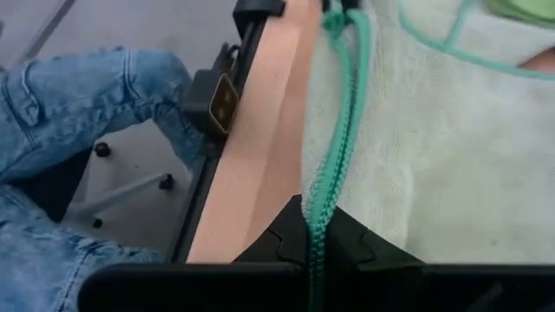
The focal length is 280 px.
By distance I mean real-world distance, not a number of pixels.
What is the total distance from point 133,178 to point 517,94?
130.1 cm

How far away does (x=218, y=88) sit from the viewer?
242 millimetres

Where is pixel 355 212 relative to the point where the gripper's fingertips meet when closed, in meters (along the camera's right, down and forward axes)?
(0.047, 0.023, 0.101)

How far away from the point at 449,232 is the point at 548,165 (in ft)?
0.319

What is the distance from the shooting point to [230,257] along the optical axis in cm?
23.7

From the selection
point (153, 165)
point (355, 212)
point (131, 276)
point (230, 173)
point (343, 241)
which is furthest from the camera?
point (153, 165)

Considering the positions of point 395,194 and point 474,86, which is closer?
point 395,194

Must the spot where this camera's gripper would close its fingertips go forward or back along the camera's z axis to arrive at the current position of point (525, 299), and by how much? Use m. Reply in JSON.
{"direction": "back", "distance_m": 0.074}

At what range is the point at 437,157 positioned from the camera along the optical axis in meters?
0.235

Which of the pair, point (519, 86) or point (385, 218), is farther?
point (519, 86)

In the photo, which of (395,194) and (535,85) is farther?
(535,85)

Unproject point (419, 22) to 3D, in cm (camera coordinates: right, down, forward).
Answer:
(14.1, -13.5, 27.8)

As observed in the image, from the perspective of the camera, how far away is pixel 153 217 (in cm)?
113.9

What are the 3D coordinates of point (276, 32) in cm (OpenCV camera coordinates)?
(-0.3, -14.4, 32.3)

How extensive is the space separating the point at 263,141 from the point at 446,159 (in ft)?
0.530

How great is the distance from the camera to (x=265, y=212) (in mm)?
246

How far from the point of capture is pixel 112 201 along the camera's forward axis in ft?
3.633

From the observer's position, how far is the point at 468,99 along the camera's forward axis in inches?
9.77

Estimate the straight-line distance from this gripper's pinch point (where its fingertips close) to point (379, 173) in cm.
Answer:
13.4

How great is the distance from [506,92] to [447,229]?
0.138m

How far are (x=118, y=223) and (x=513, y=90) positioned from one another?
1.303 meters

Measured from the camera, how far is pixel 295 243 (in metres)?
0.067

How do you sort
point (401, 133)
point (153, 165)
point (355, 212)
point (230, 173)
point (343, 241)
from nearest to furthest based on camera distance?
point (343, 241)
point (355, 212)
point (401, 133)
point (230, 173)
point (153, 165)

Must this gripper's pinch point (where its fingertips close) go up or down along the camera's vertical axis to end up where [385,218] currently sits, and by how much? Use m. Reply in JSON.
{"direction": "down", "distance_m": 0.029}

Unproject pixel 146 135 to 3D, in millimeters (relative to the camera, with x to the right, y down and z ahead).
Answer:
(-615, -100, 1293)

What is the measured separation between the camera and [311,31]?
1.036 ft

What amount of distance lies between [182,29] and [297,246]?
1.619m
